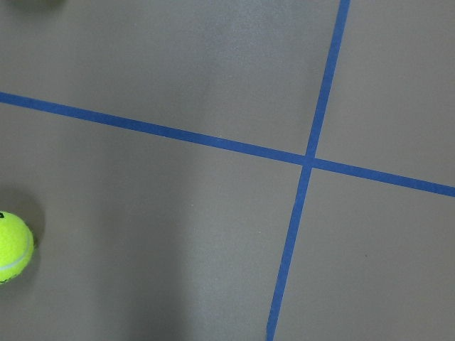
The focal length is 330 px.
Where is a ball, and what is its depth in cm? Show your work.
Pixel: (16, 237)
Edge pixels: (17, 217), (17, 275)
Size in pixels = 275 - 217 = 58 px
Physical size: about 5.2 cm
Distance from the camera = focal length * physical size / size in pixels = 330 * 5.2 / 58 = 29.6 cm
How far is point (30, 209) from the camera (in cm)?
33.1
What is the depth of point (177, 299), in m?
0.343
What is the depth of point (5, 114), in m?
0.324
